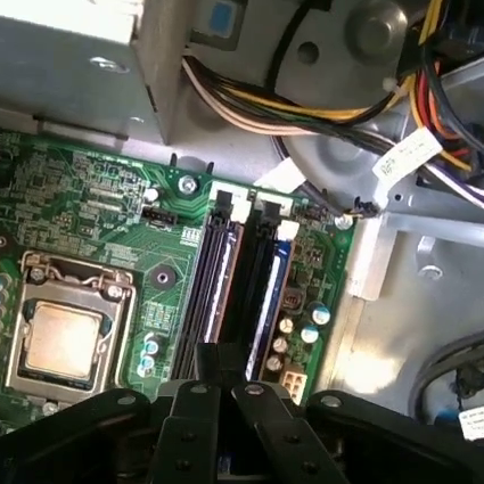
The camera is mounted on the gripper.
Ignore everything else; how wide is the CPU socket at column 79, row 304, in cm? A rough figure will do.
about 5 cm
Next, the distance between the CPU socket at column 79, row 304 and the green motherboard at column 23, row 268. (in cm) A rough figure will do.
about 3 cm
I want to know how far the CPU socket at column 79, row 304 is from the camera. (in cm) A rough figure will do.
about 20 cm
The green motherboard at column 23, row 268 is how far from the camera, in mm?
about 200 mm
